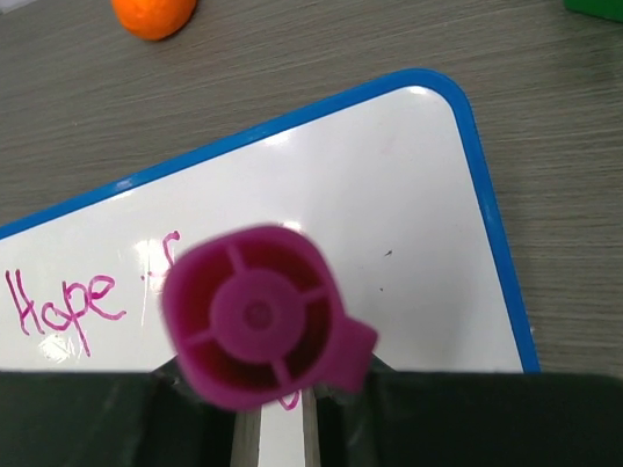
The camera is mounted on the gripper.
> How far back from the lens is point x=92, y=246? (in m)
about 0.205 m
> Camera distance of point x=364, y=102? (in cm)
about 16.7 cm
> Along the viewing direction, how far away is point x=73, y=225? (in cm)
about 20.4 cm
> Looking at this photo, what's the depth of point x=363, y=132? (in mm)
about 170 mm
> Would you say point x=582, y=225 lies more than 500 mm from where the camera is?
no
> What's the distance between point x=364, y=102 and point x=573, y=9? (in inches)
about 8.0 in
